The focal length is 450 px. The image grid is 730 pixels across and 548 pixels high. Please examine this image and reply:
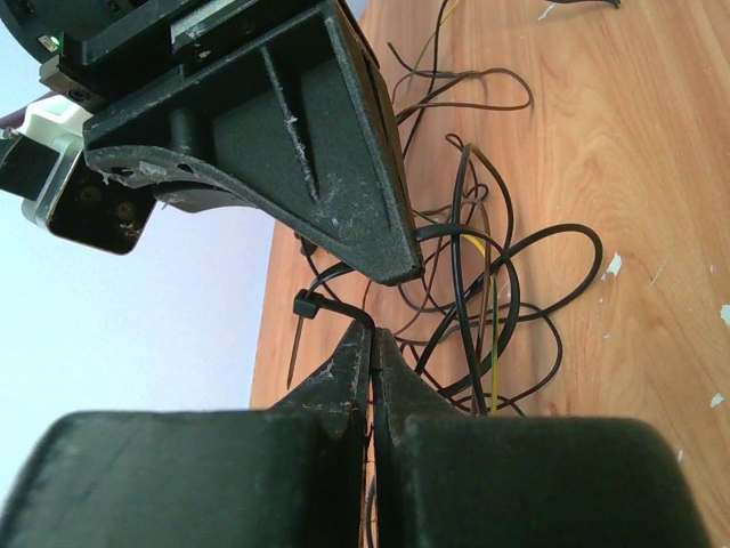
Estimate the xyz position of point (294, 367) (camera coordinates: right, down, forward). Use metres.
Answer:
(-0.082, 0.095, 0.476)

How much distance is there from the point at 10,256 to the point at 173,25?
574mm

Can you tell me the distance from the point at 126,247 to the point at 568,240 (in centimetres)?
20.4

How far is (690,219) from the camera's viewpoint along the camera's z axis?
0.152 m

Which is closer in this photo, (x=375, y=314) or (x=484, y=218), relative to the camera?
(x=484, y=218)

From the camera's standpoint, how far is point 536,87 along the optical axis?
0.779ft

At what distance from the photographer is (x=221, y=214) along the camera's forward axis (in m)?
0.709

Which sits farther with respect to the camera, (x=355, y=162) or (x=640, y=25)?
(x=640, y=25)

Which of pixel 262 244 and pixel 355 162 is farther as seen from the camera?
pixel 262 244

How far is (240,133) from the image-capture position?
0.147 m

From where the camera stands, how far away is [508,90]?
0.259 metres

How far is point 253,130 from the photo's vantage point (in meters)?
0.145

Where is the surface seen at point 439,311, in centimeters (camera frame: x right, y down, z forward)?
(4.0, 2.0, 26.7)

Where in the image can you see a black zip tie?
[306, 304]

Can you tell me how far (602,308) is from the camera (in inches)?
6.86

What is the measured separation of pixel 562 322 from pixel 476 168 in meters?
0.118

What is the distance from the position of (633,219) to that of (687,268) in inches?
1.16

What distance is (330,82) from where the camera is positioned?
0.451 ft
